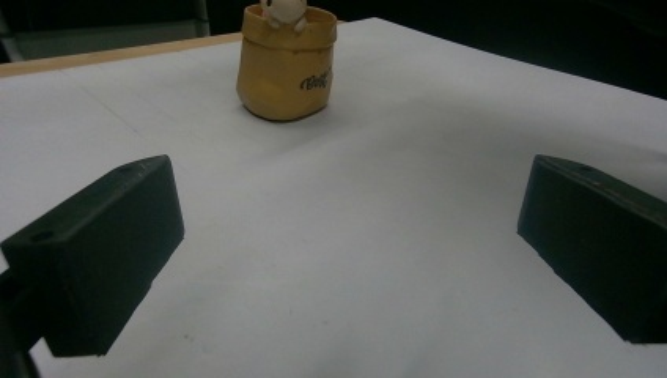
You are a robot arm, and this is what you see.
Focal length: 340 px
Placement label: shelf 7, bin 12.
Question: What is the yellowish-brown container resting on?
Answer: The yellowish-brown container is resting on a white surface.

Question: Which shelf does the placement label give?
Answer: The placement label gives shelf 7.

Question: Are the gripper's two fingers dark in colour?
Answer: Yes, both of the gripper's fingers are dark.

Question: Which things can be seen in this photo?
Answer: In view are a yellowish-brown container with a small pale figure at its top, a white surface, and two dark gripper fingers.

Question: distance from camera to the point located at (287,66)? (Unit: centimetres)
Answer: About 26.1cm.

